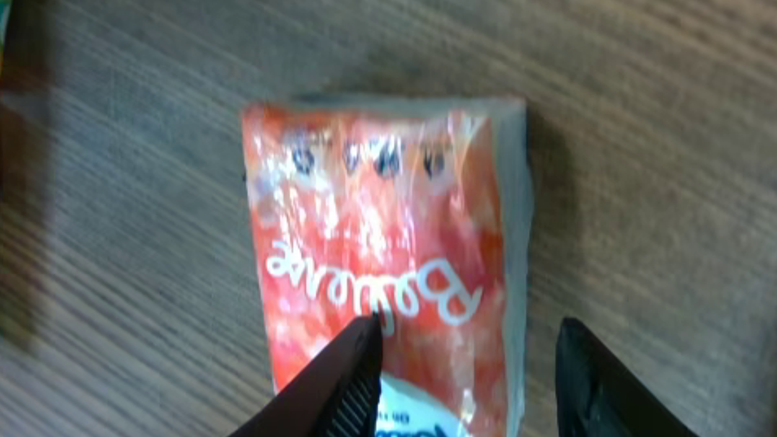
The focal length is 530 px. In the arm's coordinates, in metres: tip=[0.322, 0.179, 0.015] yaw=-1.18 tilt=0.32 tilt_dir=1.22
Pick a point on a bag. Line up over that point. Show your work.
Bag: pixel (391, 196)
Where the gripper would land: (466, 342)
Offset right in the image ≈ -0.011 m
Offset up in the image ≈ 0.027 m
Image right, in the arm's axes = (cos(yaw), sin(yaw)) = (cos(-1.18), sin(-1.18)) = (0.381, -0.925)
Image up, in the arm's axes = (-sin(yaw), cos(yaw)) = (0.925, 0.381)
Move = offset right * image right + offset up * image up = -0.011 * (0.381, -0.925) + 0.027 * (0.925, 0.381) = (0.021, 0.020) m
New position = tip + move = (0.322, 0.179) + (0.021, 0.020) = (0.343, 0.199) m
Length of the move = sqrt(0.021^2 + 0.020^2) = 0.029 m
Lined up before the move (within 0.02 m)? 0.029 >= 0.02, so no
